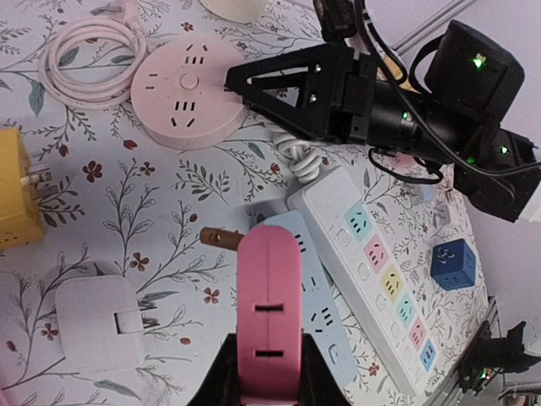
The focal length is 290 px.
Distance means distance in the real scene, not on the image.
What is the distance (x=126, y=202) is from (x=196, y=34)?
0.724 ft

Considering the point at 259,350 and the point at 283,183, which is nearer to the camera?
the point at 259,350

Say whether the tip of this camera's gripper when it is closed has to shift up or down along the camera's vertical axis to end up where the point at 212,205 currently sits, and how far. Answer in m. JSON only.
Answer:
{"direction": "up", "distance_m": 0.047}

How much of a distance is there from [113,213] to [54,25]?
216 mm

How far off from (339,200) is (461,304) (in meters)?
0.390

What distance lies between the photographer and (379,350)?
28.0cm

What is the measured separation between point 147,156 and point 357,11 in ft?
0.684

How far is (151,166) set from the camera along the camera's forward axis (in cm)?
22.4

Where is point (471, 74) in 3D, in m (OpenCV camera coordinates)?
(0.141, -0.087, 0.153)

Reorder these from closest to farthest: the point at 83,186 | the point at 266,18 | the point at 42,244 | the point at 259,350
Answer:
the point at 259,350
the point at 42,244
the point at 83,186
the point at 266,18

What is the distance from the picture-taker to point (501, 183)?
6.88 inches

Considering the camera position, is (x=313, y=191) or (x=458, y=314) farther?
(x=458, y=314)

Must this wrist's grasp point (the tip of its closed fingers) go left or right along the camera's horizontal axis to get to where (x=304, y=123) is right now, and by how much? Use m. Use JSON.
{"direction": "right", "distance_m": 0.023}

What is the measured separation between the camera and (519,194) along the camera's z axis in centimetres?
17.7

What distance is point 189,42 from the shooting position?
0.733ft

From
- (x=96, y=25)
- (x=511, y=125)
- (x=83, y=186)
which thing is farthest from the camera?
(x=511, y=125)

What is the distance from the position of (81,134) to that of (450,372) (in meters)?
0.604

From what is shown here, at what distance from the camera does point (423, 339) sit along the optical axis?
29.7 cm

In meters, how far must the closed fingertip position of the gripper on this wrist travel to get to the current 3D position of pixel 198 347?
0.132

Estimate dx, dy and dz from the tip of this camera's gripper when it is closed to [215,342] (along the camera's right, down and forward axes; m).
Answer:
(-0.042, 0.061, 0.111)

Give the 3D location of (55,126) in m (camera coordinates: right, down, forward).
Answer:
(-0.173, -0.059, 0.186)

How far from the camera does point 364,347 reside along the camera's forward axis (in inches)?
11.13

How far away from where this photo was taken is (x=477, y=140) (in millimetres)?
186

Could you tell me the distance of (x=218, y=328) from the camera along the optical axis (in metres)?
0.211

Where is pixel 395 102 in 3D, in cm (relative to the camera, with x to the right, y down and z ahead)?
(9.6, -7.3, 19.5)

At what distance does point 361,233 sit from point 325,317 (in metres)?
0.100

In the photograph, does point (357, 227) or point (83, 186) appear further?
point (357, 227)
